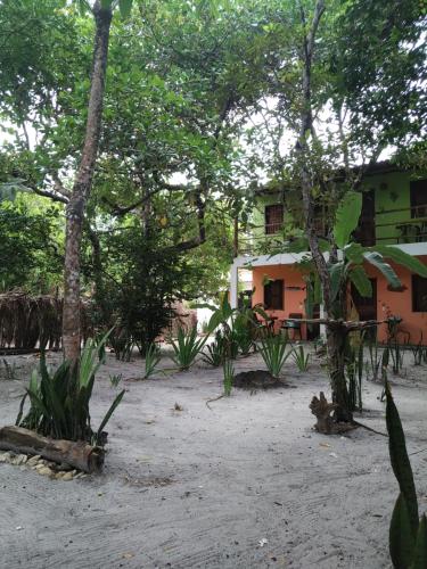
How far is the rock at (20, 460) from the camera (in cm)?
334.2
